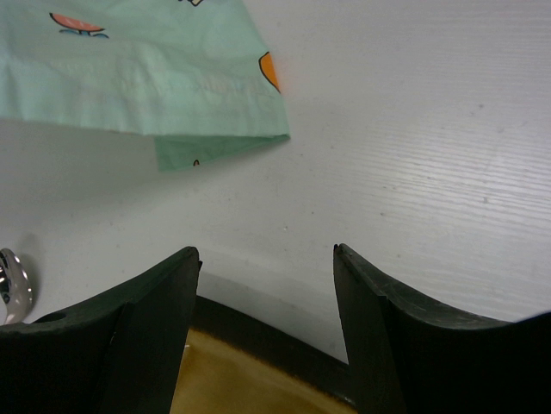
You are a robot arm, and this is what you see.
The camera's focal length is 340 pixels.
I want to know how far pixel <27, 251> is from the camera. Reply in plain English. About 29.7 centimeters.
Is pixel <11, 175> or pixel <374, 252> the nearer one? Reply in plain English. Looks like pixel <374, 252>.
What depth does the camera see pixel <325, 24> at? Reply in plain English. I'd estimate 24.2 centimeters.
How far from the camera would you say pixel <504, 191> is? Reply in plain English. That's 19.7 centimeters.
